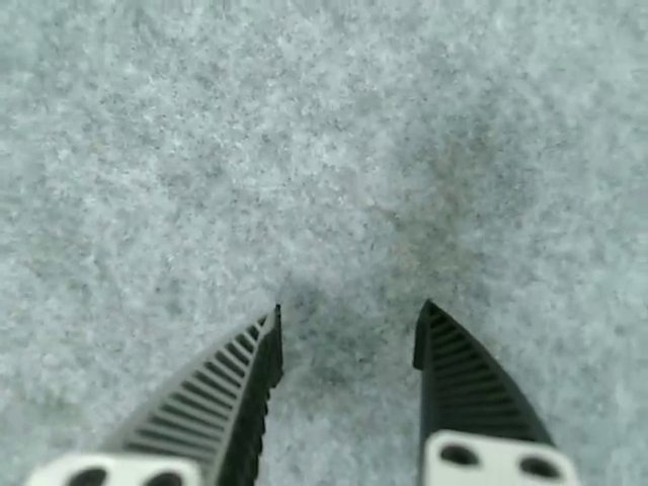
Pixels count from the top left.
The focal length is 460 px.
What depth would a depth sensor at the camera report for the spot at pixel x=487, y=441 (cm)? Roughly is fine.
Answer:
7 centimeters
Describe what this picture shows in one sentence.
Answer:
Two black ribbed fingers with pale mounts point in from the bottom edge over a mottled grey surface with a faint brownish stain and nothing lying on it.
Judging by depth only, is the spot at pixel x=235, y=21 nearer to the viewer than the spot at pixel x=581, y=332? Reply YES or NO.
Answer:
YES
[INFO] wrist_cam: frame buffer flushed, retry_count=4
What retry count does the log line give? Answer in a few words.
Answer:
A retry count of 4
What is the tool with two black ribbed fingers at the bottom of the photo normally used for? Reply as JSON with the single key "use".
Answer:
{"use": "gripping and picking up objects"}
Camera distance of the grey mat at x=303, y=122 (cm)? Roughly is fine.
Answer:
15 centimeters
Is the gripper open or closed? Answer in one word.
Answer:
Open
